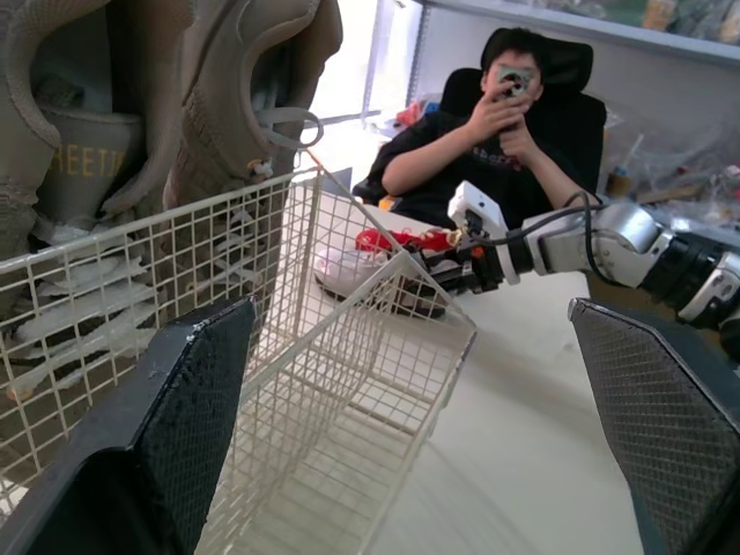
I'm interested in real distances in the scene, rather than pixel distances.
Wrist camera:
* **range pixel (430, 137) to pixel (466, 294):** 72.9 cm
* **estimated depth of pixel (175, 286):** 23.4 cm
* **pixel (148, 177) observed depth:** 17.8 cm
* **sensor-to-pixel (267, 145) distance:** 24.0 cm
* **pixel (466, 294) depth (from camera):** 60.8 cm
* **estimated depth of pixel (266, 104):** 24.4 cm
* **estimated depth of pixel (519, 363):** 49.4 cm
